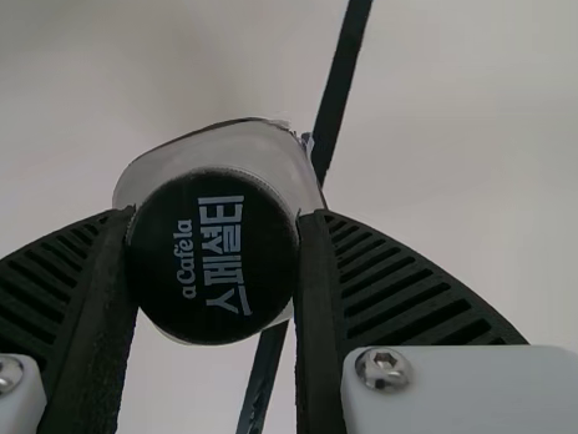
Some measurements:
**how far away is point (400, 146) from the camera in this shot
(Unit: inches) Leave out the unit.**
15.0

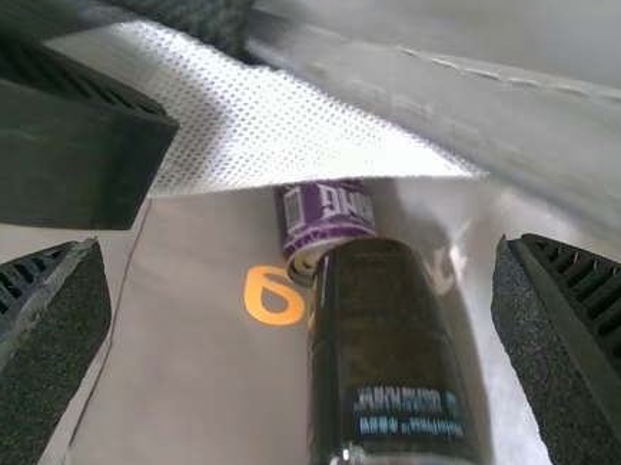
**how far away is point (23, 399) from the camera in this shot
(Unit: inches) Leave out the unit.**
3.3

